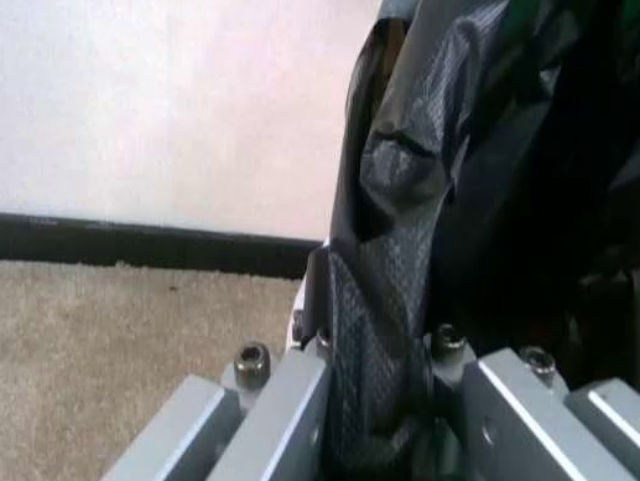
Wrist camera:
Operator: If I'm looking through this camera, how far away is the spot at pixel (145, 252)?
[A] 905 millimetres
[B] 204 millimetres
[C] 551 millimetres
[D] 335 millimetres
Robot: C
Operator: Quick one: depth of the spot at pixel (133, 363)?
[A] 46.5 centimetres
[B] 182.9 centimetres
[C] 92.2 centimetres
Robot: A
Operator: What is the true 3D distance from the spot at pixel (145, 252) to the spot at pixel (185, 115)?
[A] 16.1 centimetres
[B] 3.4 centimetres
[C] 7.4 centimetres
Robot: A
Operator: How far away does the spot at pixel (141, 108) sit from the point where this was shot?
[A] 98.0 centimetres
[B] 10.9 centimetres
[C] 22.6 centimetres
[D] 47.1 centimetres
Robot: D
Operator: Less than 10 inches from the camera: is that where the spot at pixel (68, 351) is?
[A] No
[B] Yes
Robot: A
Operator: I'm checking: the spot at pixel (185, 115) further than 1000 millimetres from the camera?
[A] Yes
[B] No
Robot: B
